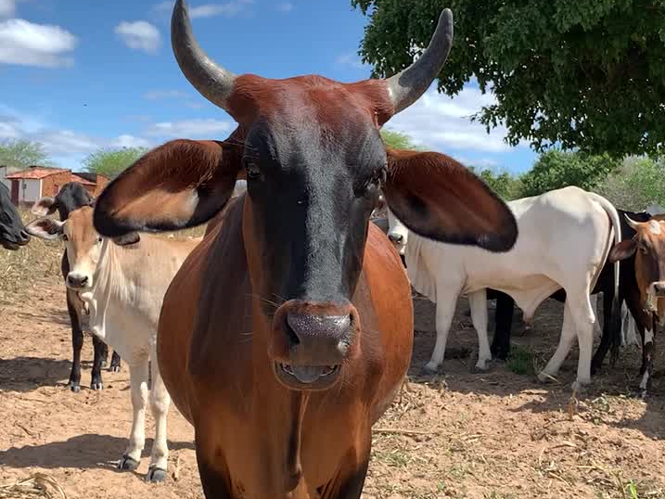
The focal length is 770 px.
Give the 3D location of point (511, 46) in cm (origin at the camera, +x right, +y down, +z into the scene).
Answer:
(213, -241, 912)

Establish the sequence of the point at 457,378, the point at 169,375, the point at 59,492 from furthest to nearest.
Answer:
the point at 457,378 → the point at 59,492 → the point at 169,375

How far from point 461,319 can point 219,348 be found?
32.0 feet

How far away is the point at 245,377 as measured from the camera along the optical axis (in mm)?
2654

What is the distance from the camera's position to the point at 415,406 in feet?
24.5

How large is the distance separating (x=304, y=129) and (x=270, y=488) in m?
1.29

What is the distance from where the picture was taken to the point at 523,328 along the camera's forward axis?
1157 centimetres

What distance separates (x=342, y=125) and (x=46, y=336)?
356 inches

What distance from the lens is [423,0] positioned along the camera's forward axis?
10620 millimetres

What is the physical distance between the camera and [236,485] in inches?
115

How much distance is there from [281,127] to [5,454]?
15.6ft

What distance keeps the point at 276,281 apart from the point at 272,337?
0.22 m

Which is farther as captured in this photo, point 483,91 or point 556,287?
point 483,91

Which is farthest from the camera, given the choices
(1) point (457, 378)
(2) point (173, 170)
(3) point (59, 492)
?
(1) point (457, 378)

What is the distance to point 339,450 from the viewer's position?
2800 mm

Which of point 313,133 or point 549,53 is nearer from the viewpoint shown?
point 313,133

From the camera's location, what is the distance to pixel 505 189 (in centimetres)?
3536

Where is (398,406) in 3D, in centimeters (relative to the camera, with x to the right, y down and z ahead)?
(64, 151, 747)

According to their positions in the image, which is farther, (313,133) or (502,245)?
(502,245)

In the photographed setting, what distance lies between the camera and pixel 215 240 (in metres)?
3.29

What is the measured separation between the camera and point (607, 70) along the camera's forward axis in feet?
32.0

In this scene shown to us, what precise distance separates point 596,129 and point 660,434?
15.4 feet

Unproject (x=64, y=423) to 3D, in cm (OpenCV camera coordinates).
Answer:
(-236, 153, 686)
